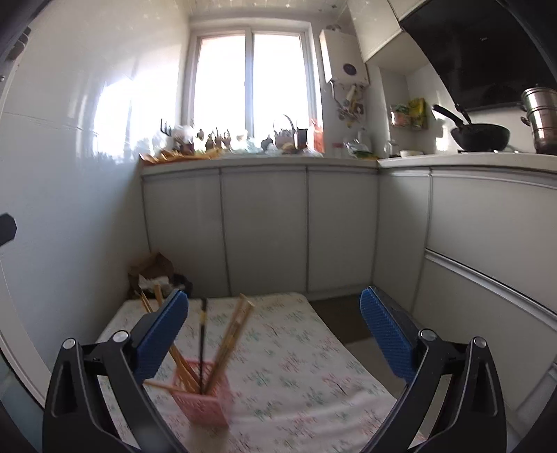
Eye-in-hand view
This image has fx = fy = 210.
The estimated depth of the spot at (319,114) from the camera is 1.456 metres.
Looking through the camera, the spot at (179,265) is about 0.979 metres away.
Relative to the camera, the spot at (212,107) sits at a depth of 1.447 metres.
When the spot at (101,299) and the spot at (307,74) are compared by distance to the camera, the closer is the spot at (101,299).
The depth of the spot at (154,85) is 0.870 metres.
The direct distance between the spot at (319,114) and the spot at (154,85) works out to 1.185 metres.
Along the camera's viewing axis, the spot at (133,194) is 0.797 metres out.
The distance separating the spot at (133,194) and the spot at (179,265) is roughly 0.411 metres.
